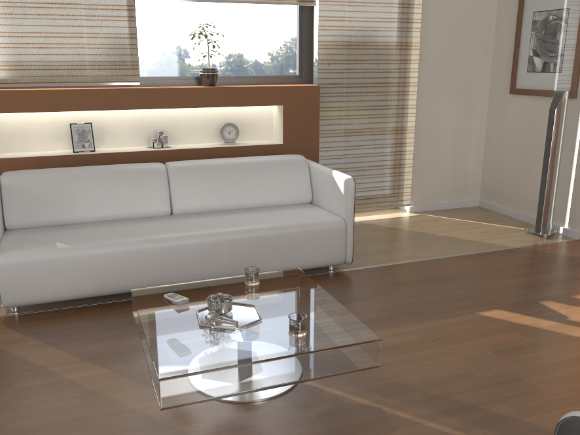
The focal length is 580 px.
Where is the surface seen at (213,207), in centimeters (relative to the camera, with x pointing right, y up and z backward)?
(-54, 7, -407)

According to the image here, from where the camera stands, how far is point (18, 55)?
404 cm

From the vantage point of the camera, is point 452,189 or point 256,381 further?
point 452,189

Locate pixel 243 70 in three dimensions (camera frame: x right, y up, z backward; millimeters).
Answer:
(-396, 1244, -4911)

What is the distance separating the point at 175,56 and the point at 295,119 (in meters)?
1.09

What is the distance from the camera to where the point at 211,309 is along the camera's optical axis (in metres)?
2.56

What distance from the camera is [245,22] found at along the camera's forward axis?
4.82 m

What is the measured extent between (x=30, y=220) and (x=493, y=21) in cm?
433

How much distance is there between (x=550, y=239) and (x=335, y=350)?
10.2 ft

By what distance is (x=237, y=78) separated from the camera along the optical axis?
4885 mm

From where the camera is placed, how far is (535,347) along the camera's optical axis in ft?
9.64

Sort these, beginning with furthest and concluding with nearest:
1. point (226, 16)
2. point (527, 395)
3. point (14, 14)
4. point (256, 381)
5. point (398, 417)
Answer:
point (226, 16), point (14, 14), point (527, 395), point (398, 417), point (256, 381)

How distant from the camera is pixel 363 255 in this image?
14.2 ft

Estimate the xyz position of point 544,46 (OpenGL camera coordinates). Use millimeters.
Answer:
(2118, 1425, -4872)

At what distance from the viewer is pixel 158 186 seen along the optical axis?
395 centimetres

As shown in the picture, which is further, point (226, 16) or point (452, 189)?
point (452, 189)

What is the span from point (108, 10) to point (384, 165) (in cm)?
266

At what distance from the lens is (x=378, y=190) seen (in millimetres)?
5363

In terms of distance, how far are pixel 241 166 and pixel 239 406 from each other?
6.93ft

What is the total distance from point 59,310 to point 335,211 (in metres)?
1.87

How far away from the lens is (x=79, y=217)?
376cm

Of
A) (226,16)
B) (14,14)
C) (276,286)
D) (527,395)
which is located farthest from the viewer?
(226,16)

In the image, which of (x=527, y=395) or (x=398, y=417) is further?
(x=527, y=395)
